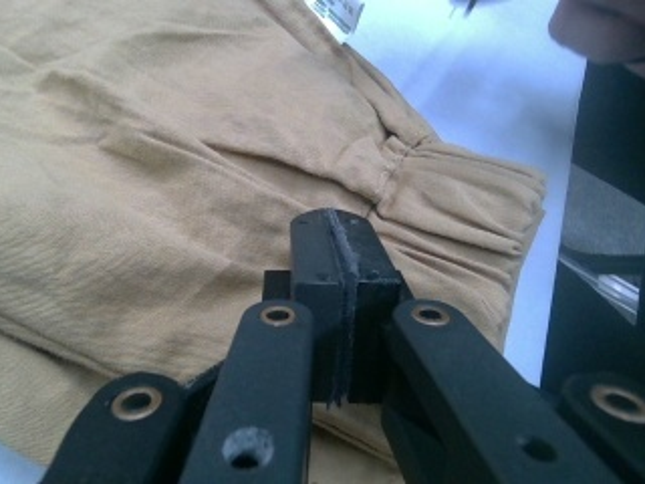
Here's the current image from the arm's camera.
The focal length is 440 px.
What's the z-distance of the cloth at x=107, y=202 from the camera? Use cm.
~9.9 centimeters.
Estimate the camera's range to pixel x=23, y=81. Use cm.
~11.9 centimeters.
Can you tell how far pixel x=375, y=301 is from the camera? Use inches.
~3.2 inches.
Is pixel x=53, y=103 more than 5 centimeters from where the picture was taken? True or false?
True.
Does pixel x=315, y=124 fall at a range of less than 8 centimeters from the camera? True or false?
False.
